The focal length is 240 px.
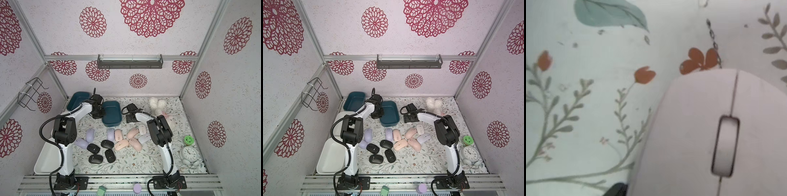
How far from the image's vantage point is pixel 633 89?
108 mm

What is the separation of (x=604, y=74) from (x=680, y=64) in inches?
1.28

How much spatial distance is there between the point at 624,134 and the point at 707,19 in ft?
0.185

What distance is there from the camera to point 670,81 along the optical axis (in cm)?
10.3

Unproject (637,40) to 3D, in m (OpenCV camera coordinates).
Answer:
(-0.007, -0.023, 0.105)

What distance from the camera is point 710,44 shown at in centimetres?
9.7

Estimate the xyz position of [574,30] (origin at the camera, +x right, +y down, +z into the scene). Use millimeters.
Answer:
(-33, -27, 112)

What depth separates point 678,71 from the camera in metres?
0.102

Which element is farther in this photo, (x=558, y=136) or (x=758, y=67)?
(x=558, y=136)

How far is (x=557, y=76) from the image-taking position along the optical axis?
0.381ft

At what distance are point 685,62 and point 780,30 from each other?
42 mm

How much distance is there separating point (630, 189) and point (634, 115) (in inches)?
1.26

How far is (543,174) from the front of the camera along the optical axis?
0.398 feet

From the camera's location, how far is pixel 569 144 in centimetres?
11.7

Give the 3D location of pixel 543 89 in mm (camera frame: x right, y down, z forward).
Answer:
(-44, -4, 118)

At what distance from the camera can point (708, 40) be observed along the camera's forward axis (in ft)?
0.318

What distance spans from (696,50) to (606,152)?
5.5 cm

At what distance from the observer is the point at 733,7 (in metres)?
0.093
